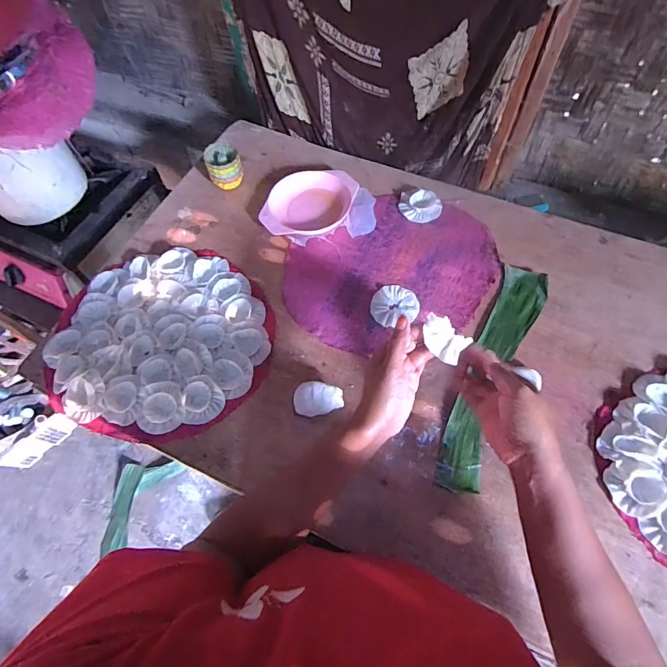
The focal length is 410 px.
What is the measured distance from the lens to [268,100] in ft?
2.697

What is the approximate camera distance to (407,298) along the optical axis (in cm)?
66.1

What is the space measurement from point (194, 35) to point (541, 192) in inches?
35.07

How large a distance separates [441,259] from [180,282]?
0.447 m

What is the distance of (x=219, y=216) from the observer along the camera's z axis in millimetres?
770

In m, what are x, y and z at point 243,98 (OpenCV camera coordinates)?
(-0.231, -0.600, 1.033)

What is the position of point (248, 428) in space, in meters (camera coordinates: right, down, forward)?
(-0.122, 0.137, 0.586)

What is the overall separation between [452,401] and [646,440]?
248 mm

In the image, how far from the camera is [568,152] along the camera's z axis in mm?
804

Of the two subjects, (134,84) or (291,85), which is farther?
(134,84)

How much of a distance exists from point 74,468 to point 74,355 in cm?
114.8

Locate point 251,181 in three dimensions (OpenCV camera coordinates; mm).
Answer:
(-162, -299, 796)

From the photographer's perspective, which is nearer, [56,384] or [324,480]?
[324,480]

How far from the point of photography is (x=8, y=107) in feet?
2.025

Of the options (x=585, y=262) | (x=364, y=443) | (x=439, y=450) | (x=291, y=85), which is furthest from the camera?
(x=291, y=85)

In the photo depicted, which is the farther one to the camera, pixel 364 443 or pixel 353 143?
pixel 353 143

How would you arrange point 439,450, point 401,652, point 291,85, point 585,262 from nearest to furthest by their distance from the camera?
point 401,652, point 439,450, point 585,262, point 291,85

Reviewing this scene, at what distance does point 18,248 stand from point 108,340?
40.9 centimetres

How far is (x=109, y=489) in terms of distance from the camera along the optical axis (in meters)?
1.500

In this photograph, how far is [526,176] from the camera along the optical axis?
0.877 metres

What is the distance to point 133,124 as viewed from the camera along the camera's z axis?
3.841ft

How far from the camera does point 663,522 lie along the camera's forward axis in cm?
49.2

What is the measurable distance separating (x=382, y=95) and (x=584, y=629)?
789 mm
